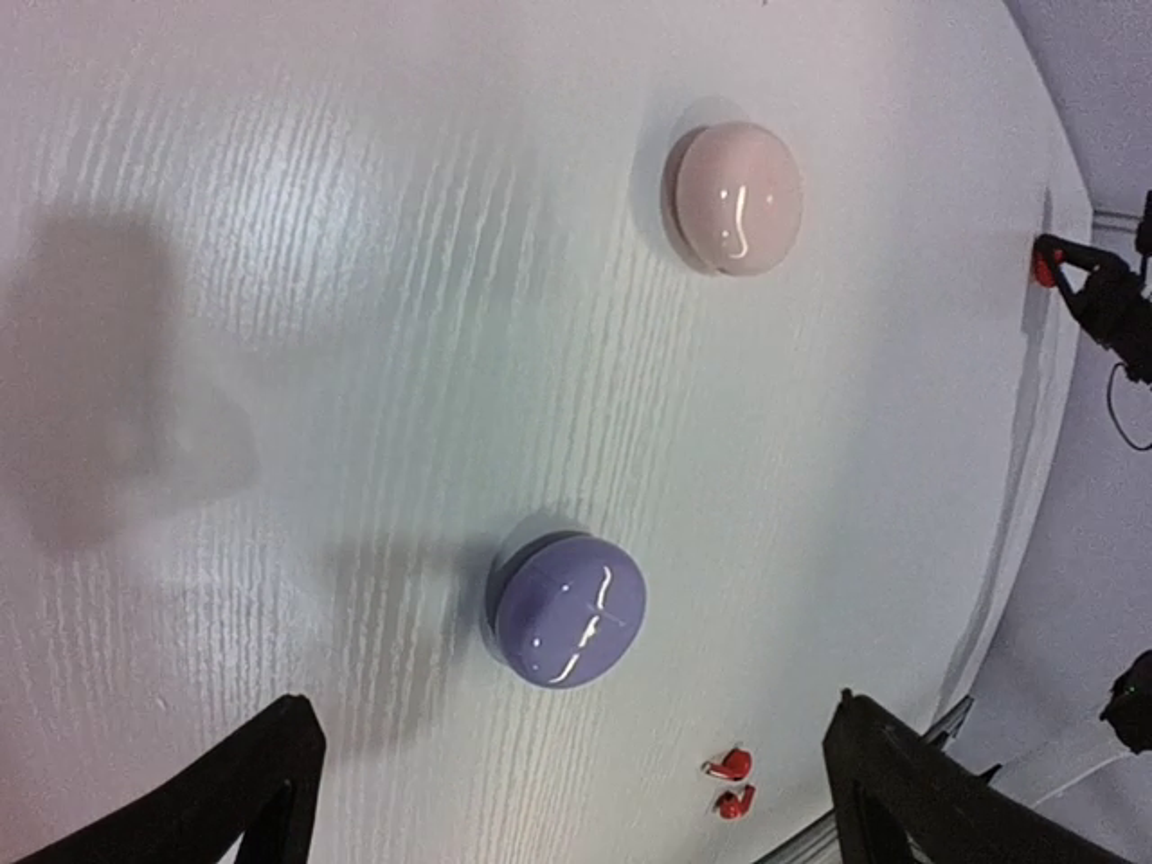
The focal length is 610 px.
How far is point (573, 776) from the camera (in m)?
0.22
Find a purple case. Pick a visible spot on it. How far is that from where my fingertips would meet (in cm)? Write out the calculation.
Where the fingertips would meet: at (573, 741), depth ≈ 9.3 cm
Purple case: at (564, 609), depth ≈ 16.9 cm
Ahead = object depth − fingertip depth = 16.9 − 9.3 = 7.6 cm
Right of the fingertips ≈ -0.2 cm
Down from the fingertips ≈ 0.0 cm
Total distance = √(ahead² + right² + down²) = √(7.6² + (-0.2)² + 0.0²) = 7.6 cm
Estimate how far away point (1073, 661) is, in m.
0.62
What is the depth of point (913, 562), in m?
0.37
